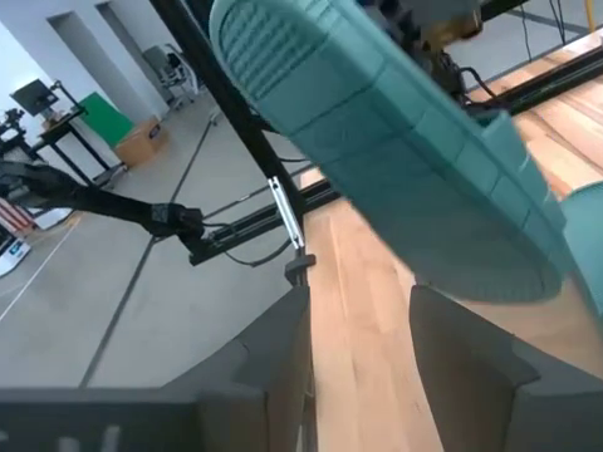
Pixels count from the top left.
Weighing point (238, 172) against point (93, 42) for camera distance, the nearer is point (238, 172).
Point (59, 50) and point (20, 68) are 2.0 ft apart.
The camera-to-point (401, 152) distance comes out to 0.6 ft.
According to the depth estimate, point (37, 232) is 19.0 ft from the camera.
